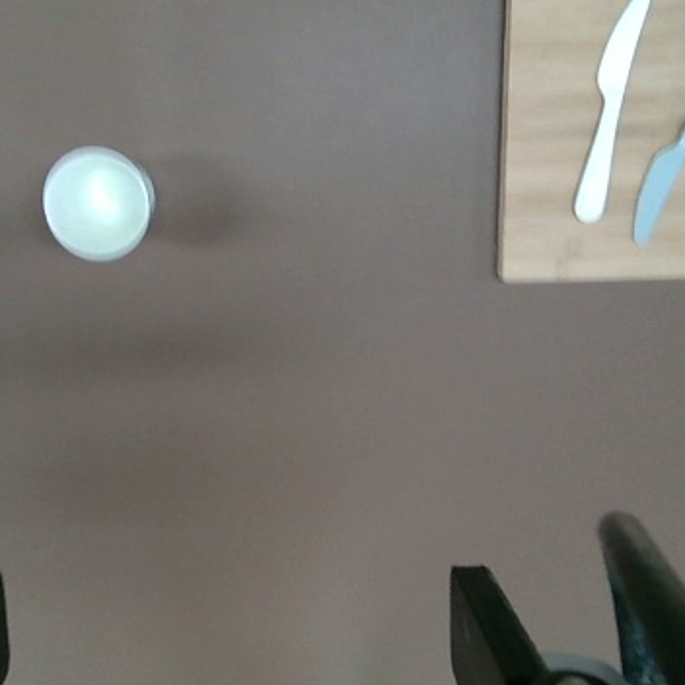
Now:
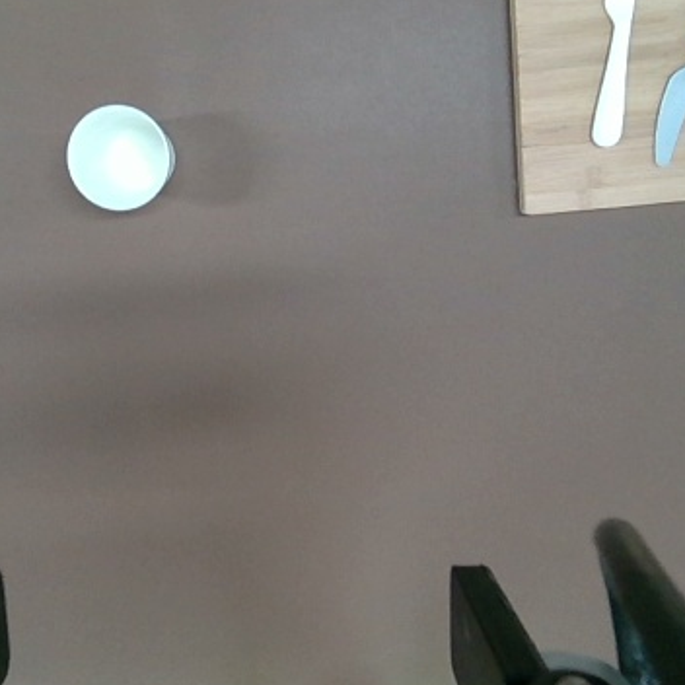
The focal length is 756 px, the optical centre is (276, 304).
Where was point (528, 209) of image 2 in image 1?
[506, 275]
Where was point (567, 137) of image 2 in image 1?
[550, 207]
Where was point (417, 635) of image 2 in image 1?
[366, 675]
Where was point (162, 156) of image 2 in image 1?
[142, 207]
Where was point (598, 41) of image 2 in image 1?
[588, 116]
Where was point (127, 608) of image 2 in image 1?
[81, 635]
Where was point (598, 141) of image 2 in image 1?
[580, 214]
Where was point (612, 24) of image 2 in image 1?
[602, 100]
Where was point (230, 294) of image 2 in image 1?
[203, 338]
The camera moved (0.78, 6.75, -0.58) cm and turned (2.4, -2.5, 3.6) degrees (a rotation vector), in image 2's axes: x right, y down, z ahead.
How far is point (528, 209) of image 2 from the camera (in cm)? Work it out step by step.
In image 1: (506, 275)
Lens distortion: small
Corrected for the turn = (506, 275) rotated by (-2.4, 2.5, -3.6) degrees = (541, 291)
Disparity in y = 291 - 209 = 82 px
Pixels from centre = 291 - 304 = -13 px
Depth = (focal length × move down - pixels from centre × move ahead) / disparity = (756 × 6.75 - (-13) × (-0.58)) / 82 = (5103 - 7.54) / 82 = 5095.46 / 82 = 62.1 cm
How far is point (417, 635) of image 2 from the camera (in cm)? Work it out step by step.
In image 1: (366, 675)
Lens distortion: small
Corrected for the turn = (366, 675) rotated by (-2.4, 2.5, -3.6) degrees = (427, 710)
Disparity in y = 710 - 635 = 75 px
Pixels from centre = 710 - 304 = 406 px
Depth = (focal length × move down - pixels from centre × move ahead) / disparity = (756 × 6.75 - 406 × (-0.58)) / 75 = (5103 - (-235.48)) / 75 = 5338.48 / 75 = 71.2 cm
